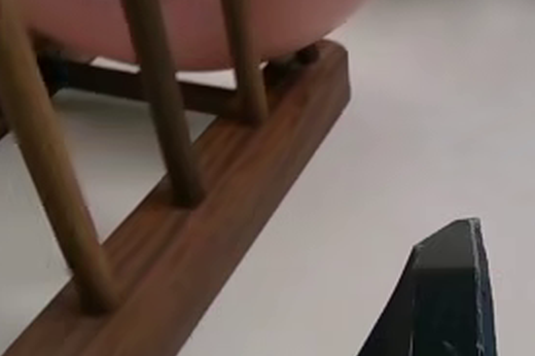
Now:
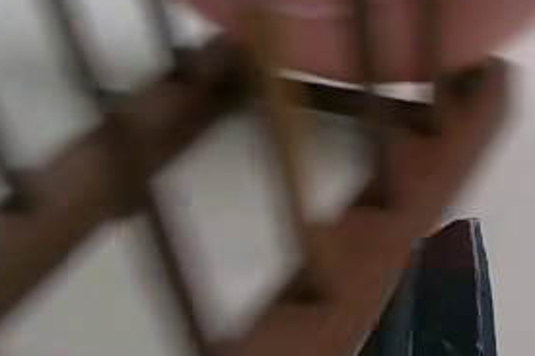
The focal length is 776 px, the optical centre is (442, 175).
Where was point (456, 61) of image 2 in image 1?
[266, 44]
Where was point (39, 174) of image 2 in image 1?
out of view
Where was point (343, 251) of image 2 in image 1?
[133, 256]
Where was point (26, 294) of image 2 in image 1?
out of view
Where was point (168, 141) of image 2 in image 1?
out of view
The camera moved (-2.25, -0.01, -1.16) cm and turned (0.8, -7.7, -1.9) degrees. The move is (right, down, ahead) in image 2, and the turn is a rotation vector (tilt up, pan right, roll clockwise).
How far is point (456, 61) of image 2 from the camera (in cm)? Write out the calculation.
Same point in image 1: (266, 44)
Lens distortion: small
Corrected for the turn = (266, 44) rotated by (-0.8, 7.7, 1.9) degrees = (377, 54)
Parallax in x = 377 - 456 = -79 px
Pixels from centre = 377 - 442 = -65 px
Depth = (focal length × move right - pixels from centre × move ahead) / parallax = (776 × (-2.25) - (-65) × (-1.16)) / (-79) = (-1746 - 75.4) / (-79) = -1821.4 / (-79) = 23.1 cm
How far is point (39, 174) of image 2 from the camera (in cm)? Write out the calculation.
Same point in image 1: out of view, so can't triangulate
Depth by eye ≈ 23.4 cm
